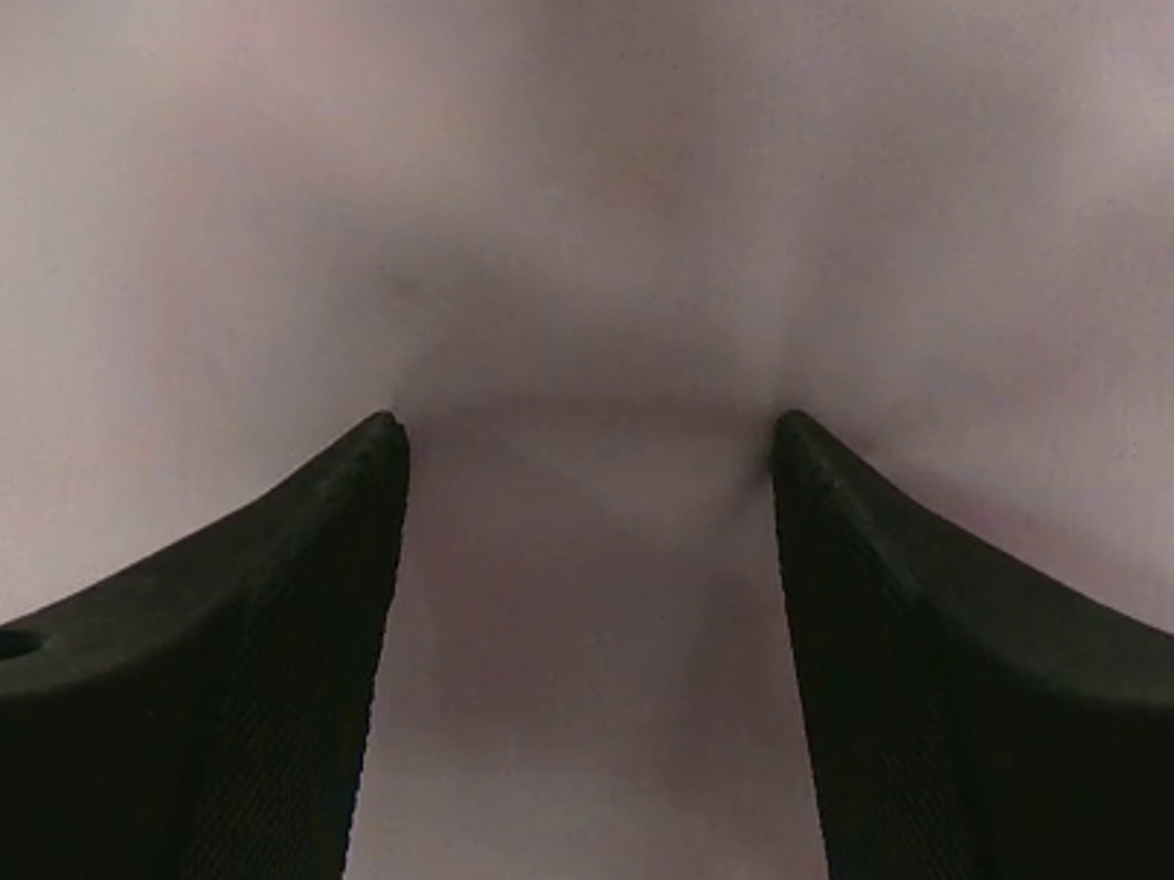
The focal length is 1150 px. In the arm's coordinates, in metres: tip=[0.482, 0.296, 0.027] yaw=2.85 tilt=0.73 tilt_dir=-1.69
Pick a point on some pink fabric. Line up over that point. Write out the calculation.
Pink fabric: pixel (591, 24)
Where the gripper would land: (586, 438)
Gap right in the picture ≈ 0.001 m
Gap up in the picture ≈ 0.052 m
Picture right, in the arm's axes = (cos(yaw), sin(yaw)) = (cos(2.85), sin(2.85)) = (-0.958, 0.287)
Picture up, in the arm's axes = (-sin(yaw), cos(yaw)) = (-0.287, -0.958)
Move = gap right * picture right + gap up * picture up = 0.001 * (-0.958, 0.287) + 0.052 * (-0.287, -0.958) = (-0.016, -0.050) m
Goal = tip + move = (0.482, 0.296) + (-0.016, -0.050) = (0.466, 0.246) m
Distance to move = sqrt((-0.016)^2 + (-0.050)^2) = 0.052 m
Lined up already (within 0.02 m)? 0.052 >= 0.02, so no
